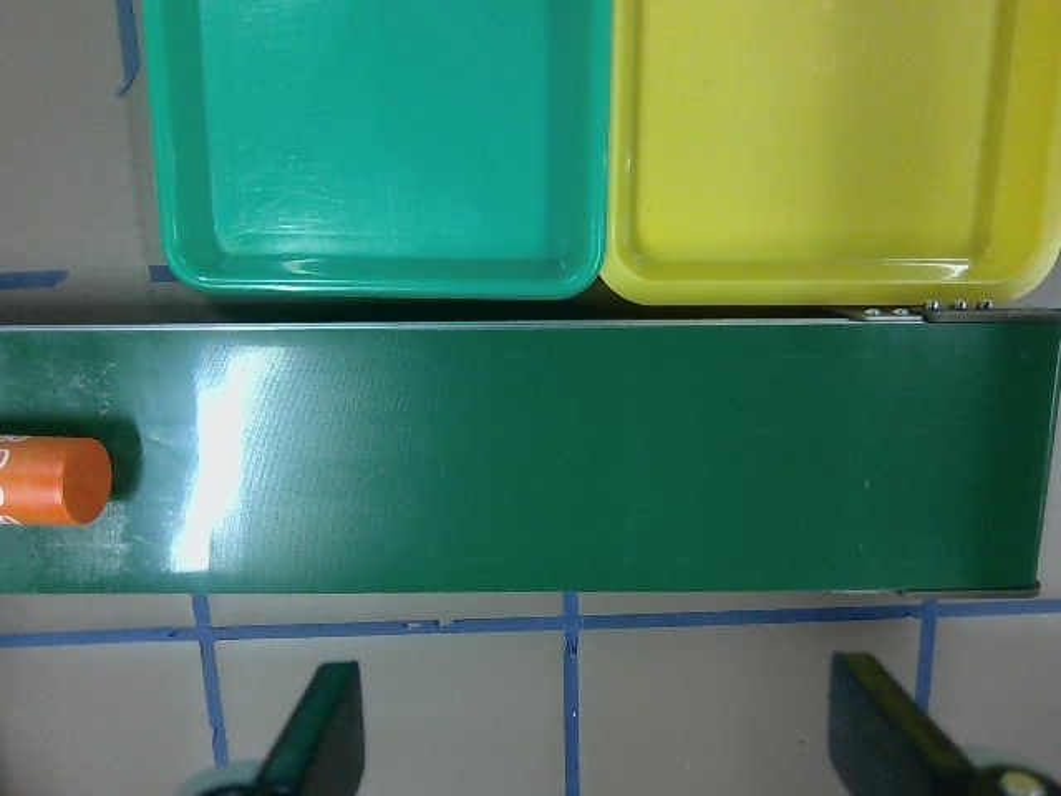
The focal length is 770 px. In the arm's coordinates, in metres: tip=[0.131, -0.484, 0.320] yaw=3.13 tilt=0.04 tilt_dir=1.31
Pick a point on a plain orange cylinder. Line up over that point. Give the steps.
Plain orange cylinder: at (57, 480)
Where the gripper would land: (561, 434)
Gap right in the picture ≈ -0.255 m
Gap up in the picture ≈ -0.012 m
Picture right, in the arm's axes = (cos(yaw), sin(yaw)) = (cos(3.13), sin(3.13)) = (-1.000, 0.012)
Picture up, in the arm's axes = (-sin(yaw), cos(yaw)) = (-0.012, -1.000)
Move = gap right × picture right + gap up × picture up = -0.255 × (-1.000, 0.012) + (-0.012) × (-0.012, -1.000) = (0.255, 0.009) m
Target = tip + move = (0.131, -0.484) + (0.255, 0.009) = (0.386, -0.475) m
Distance to move = √(0.255² + 0.009²) = 0.255 m
Already lined up (within 0.02 m)? 0.255 ≥ 0.02, so no
